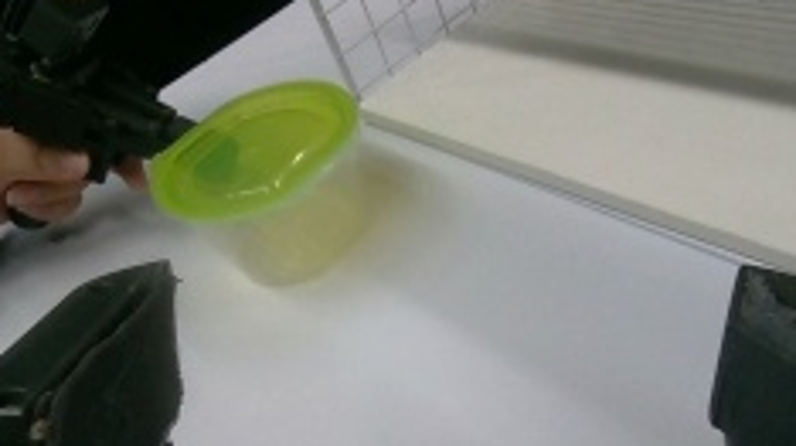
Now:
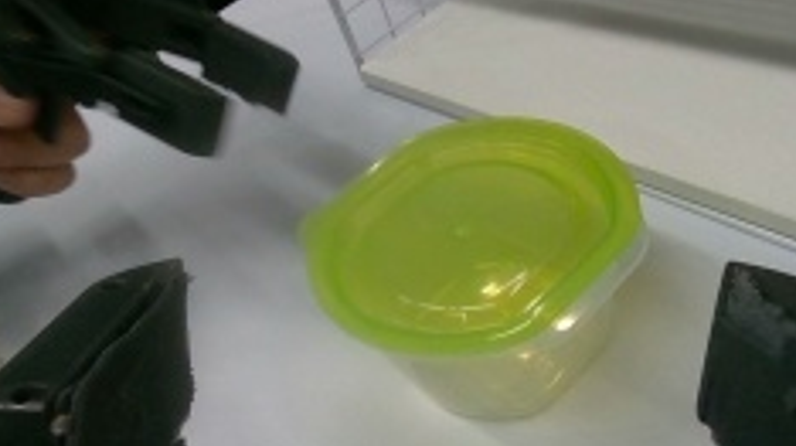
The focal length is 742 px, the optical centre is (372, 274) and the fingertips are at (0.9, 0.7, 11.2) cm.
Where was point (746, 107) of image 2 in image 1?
[732, 141]
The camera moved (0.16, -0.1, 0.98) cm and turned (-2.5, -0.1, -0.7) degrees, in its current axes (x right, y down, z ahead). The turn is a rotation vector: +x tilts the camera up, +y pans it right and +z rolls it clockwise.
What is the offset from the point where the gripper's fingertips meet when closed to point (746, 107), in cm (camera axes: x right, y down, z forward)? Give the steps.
In image 1: (732, 141)
Lens distortion: small
Corrected for the turn = (732, 141) rotated by (2.5, 0.1, 0.7) degrees = (739, 112)
Shift in x = 739 - 746 = -7 px, too small to triangulate
Estimated depth ≈ 29.8 cm
Right of the camera = (x - centre x) · depth / focal length = (746 - 372) · 29.8 / 742 = 15.0 cm
Down from the camera = (y - centre y) · depth / focal length = (107 - 274) · 29.8 / 742 = -6.7 cm
Offset = (right, down, depth) - fingertips = (15.0, -6.7, 29.8) - (0.9, 0.7, 11.2) = (14.1, -7.4, 18.6) cm
Would the fingertips close on that exact spot? no
